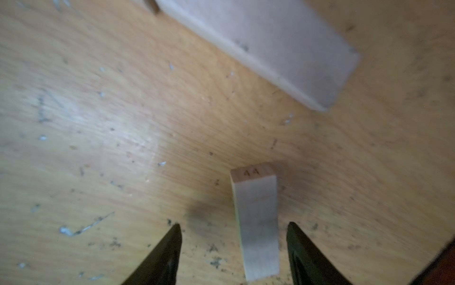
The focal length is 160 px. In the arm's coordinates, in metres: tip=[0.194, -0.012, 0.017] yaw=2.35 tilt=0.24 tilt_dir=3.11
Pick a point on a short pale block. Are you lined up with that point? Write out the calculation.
Short pale block: pixel (256, 222)
Going straight down, the gripper lands at: (228, 218)
Error right in the picture ≈ 0.015 m
Error up in the picture ≈ 0.008 m, after correcting for the viewing angle (in raw pixels, the point is below the landing spot)
Picture right, in the arm's axes = (cos(yaw), sin(yaw)) = (cos(2.35), sin(2.35)) = (-0.703, 0.711)
Picture up, in the arm's axes = (-sin(yaw), cos(yaw)) = (-0.711, -0.703)
Move = error right · picture right + error up · picture up = 0.015 · (-0.703, 0.711) + 0.008 · (-0.711, -0.703) = (-0.016, 0.005) m
Target = tip + move = (0.194, -0.012) + (-0.016, 0.005) = (0.178, -0.007) m
Length of the move = √((-0.016)² + 0.005²) = 0.017 m
Lined up (within 0.02 m)? 0.017 < 0.02, so yes
